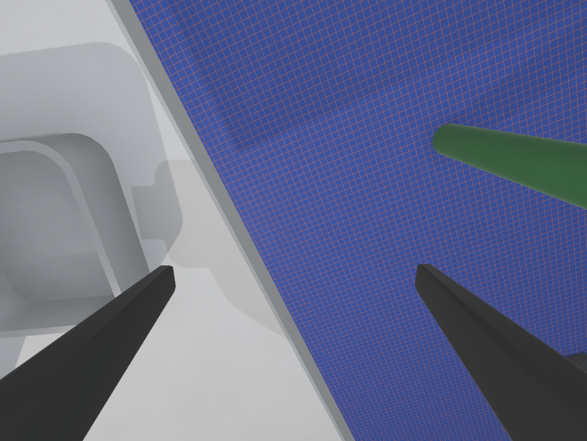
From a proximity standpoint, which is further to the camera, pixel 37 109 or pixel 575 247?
pixel 575 247

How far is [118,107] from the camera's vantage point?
0.560 feet

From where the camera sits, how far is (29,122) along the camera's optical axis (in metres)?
0.174

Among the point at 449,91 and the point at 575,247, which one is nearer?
the point at 449,91

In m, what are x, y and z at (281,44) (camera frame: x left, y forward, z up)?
(0.031, 0.796, 0.463)

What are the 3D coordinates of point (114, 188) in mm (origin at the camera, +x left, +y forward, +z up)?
(107, 181, 19)

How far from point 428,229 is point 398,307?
1.042 feet

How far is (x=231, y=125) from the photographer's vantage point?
87.3 centimetres

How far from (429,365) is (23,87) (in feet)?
4.630

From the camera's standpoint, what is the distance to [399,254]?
102.5 cm

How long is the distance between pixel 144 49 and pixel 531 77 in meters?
1.020

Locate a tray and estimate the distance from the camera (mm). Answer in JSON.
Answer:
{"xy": [57, 236], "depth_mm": 197}

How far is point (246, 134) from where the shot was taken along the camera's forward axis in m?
0.882

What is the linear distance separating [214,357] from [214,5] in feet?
2.782

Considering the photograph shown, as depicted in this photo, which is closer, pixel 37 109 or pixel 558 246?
pixel 37 109

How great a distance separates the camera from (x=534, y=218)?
97.4cm

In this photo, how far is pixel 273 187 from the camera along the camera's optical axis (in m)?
0.941

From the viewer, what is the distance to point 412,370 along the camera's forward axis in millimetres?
1220
